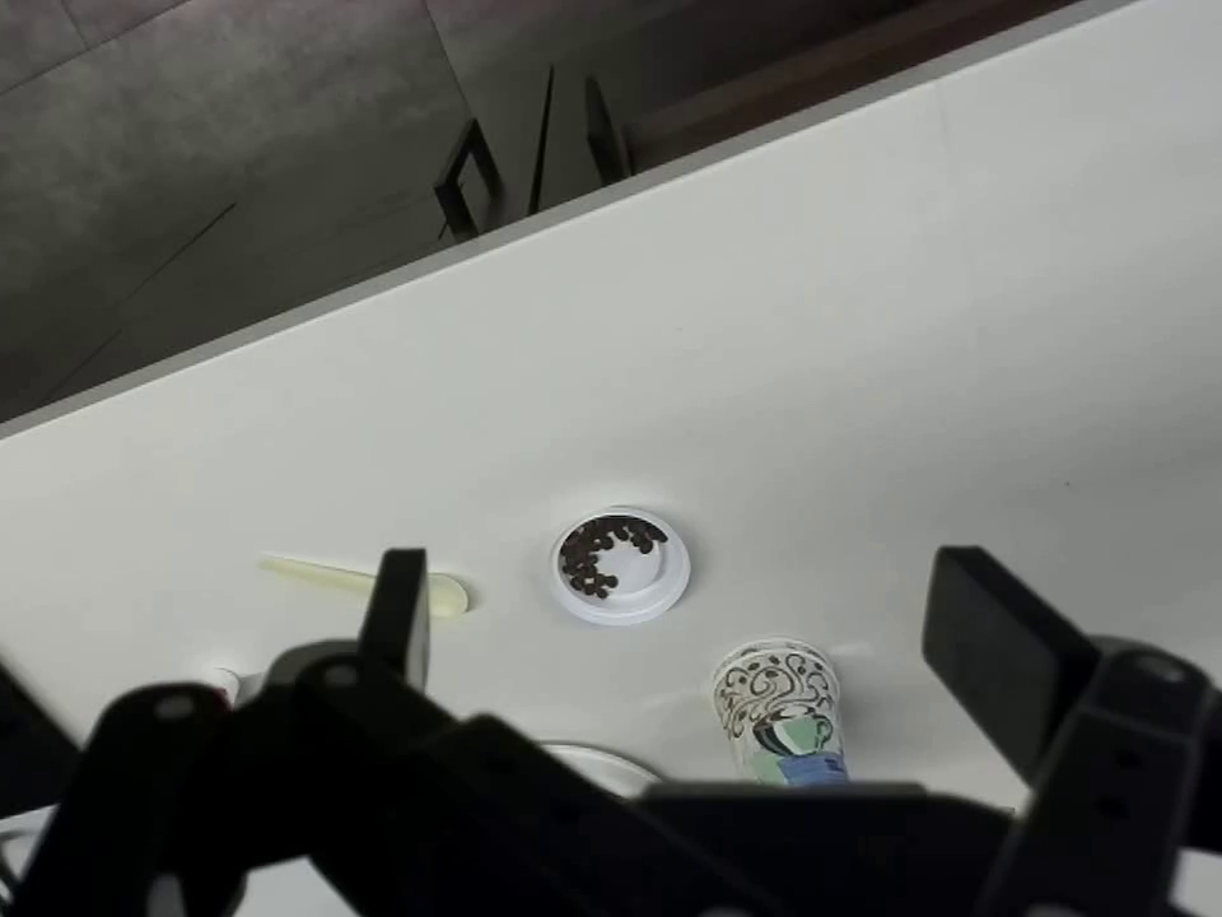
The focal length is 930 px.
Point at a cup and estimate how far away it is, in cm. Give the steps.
Location: (779, 713)
Edges: (718, 719), (838, 707)
Apparent span = √((838 - 718)² + (719 - 707)²) = 121 px
True span ≈ 8.3 cm
Distance = focal length × true span / apparent span = 930 × 8.3 / 121 = 63.8 cm
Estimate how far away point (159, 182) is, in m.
1.98
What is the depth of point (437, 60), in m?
1.82
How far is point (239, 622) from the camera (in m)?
0.68
